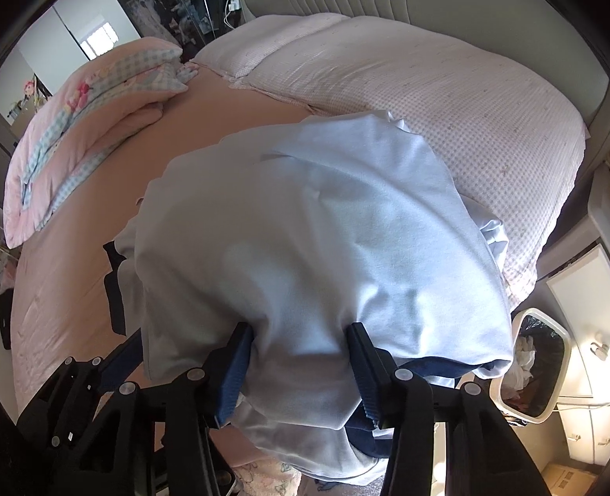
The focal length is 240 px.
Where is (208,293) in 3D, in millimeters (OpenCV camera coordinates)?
(-45, 21, 106)

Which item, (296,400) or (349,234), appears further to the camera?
(349,234)

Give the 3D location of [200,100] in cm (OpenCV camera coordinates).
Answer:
(-26.8, -39.1, 50.5)

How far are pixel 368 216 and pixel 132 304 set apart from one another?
0.159 metres

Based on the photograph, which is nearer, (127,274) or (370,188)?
(370,188)

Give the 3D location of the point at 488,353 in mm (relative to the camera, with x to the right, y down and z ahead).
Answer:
(110, 60, 103)

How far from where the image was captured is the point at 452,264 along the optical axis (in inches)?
4.20

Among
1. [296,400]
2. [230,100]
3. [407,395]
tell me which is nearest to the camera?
[407,395]

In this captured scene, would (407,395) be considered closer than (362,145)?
Yes

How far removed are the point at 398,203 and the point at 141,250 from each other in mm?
135

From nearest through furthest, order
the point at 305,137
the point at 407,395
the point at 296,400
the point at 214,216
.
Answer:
the point at 407,395 → the point at 296,400 → the point at 214,216 → the point at 305,137

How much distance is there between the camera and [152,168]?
404 millimetres

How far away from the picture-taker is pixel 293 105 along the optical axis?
375mm

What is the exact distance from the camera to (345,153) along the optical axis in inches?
4.87

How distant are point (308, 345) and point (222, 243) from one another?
0.061 metres

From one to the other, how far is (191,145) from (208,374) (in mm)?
443

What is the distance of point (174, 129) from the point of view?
0.462 metres

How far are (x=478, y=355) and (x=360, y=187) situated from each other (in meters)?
0.118

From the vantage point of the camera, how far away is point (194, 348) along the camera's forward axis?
4.08 inches

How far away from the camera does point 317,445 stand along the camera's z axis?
9.4cm

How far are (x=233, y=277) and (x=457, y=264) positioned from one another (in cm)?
11.0

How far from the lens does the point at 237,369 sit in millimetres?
84

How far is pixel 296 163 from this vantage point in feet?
0.422
